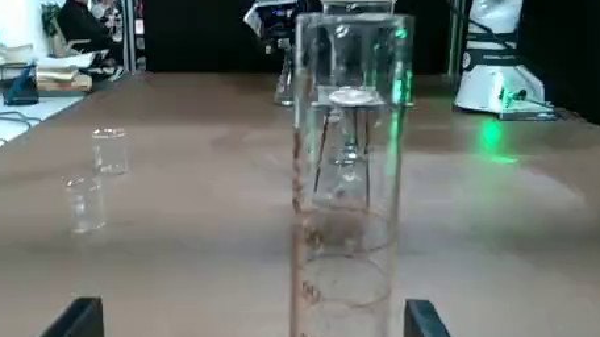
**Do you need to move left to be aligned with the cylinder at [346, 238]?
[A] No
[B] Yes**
[A]

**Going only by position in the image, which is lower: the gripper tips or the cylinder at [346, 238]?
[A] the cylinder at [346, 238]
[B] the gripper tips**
[B]

